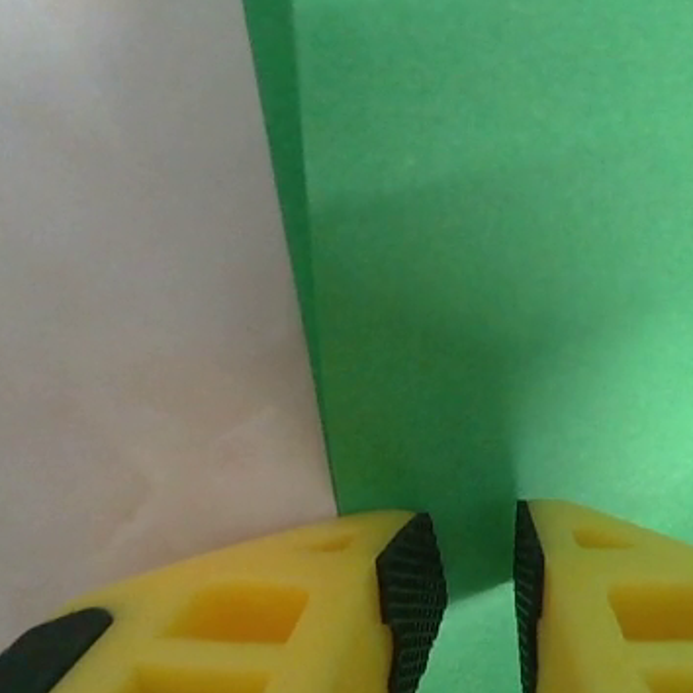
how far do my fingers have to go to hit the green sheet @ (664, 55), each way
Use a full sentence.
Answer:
Along the gripper's own axes, the green sheet is offset from the fingertips by 2.3 centimetres to the right, 5.4 centimetres up and 1.8 centimetres forward.
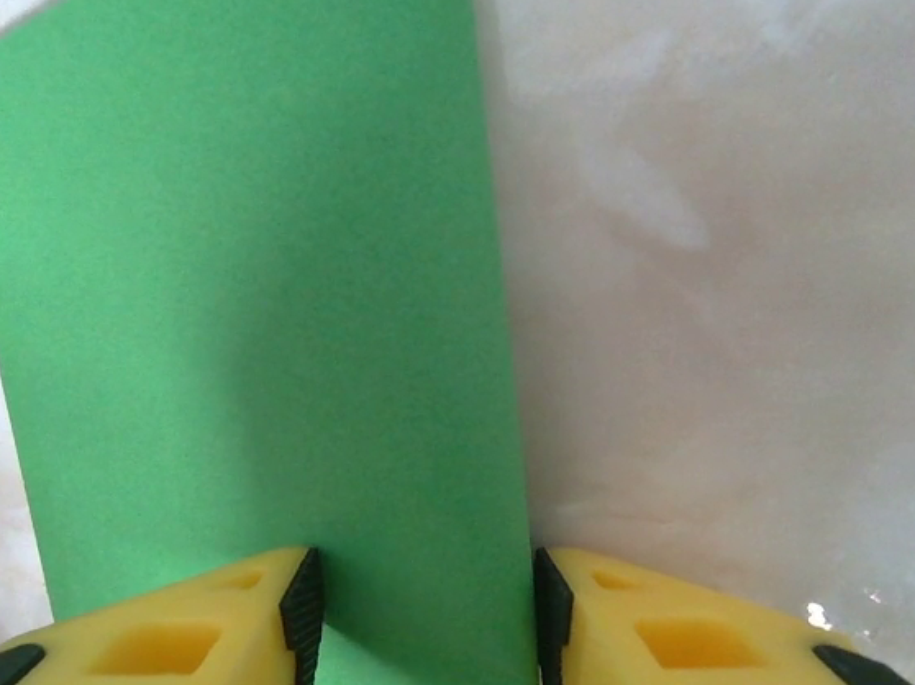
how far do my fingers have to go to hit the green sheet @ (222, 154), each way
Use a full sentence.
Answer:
Along the gripper's own axes, the green sheet is offset from the fingertips by 3.0 centimetres to the left, 5.5 centimetres up and 2.7 centimetres forward.
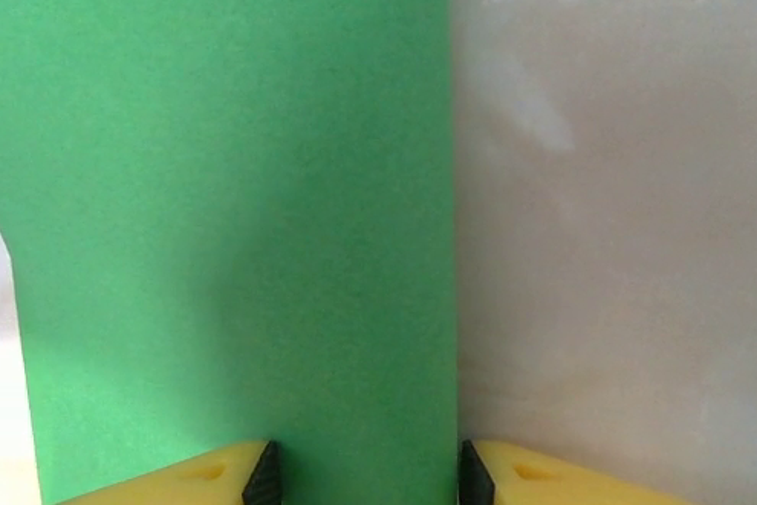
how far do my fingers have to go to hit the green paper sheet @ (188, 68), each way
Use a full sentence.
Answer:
Along the gripper's own axes, the green paper sheet is offset from the fingertips by 2.8 centimetres to the left, 5.6 centimetres up and 2.5 centimetres forward.
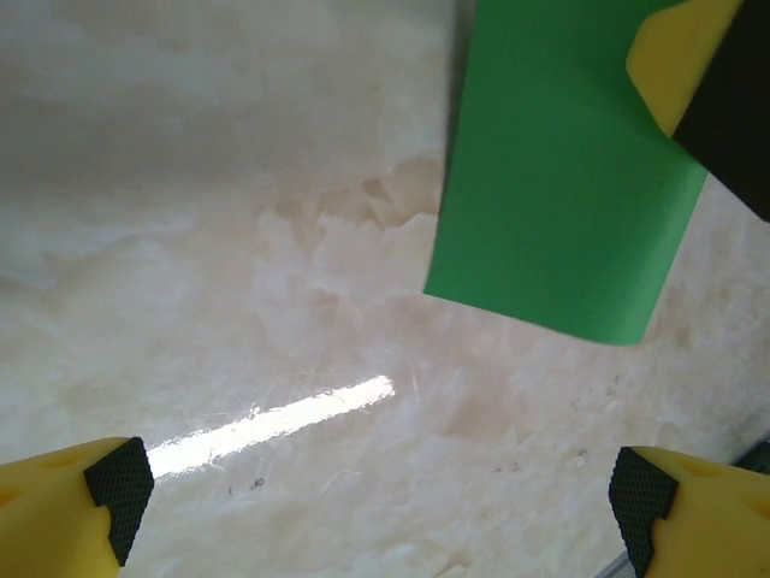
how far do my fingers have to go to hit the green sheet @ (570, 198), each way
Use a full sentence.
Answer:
Along the gripper's own axes, the green sheet is offset from the fingertips by 6.9 centimetres to the right, 2.8 centimetres up and 10.0 centimetres forward.
